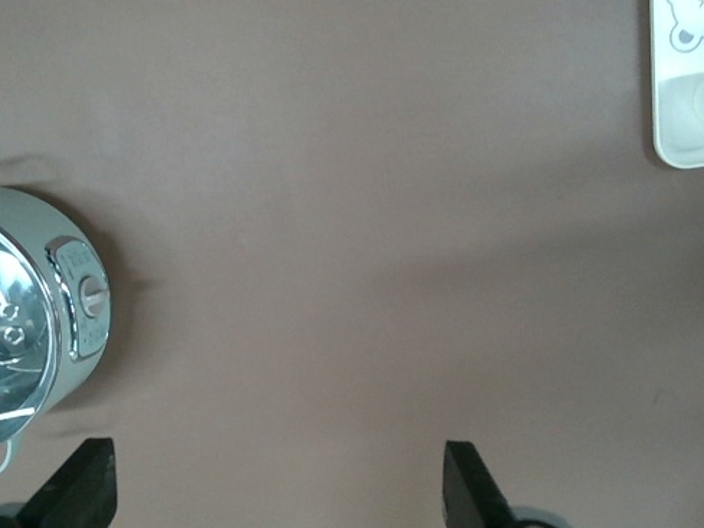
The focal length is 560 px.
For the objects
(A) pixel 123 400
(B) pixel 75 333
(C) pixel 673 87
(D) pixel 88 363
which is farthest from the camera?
(A) pixel 123 400

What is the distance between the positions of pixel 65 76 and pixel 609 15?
1.863 ft

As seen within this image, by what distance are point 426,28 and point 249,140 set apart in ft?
0.71

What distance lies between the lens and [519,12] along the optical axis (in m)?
0.57

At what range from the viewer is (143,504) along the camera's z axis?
659 mm

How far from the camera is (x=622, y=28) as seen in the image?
58.2cm

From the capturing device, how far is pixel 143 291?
2.012 feet

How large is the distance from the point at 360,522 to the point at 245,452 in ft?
0.54

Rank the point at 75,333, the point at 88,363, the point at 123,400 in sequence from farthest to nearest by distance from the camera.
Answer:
the point at 123,400, the point at 88,363, the point at 75,333

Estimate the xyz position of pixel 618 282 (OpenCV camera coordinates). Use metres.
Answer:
(0.290, 0.021, 0.629)

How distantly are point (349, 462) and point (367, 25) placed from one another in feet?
1.59

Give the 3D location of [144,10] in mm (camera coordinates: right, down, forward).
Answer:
(-215, -263, 561)

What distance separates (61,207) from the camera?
59.4 cm

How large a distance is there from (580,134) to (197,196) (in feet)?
1.35

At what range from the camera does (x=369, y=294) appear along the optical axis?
622 mm

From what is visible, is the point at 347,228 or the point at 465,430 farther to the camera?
the point at 465,430

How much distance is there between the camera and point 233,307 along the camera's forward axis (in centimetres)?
61.9

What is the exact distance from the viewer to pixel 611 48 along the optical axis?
1.919 ft

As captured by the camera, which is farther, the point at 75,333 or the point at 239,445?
the point at 239,445

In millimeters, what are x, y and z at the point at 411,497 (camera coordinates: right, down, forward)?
(69, 276, 666)

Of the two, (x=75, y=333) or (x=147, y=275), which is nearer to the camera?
(x=75, y=333)

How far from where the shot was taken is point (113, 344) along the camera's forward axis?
62.3 centimetres

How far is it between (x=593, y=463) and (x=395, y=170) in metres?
0.41
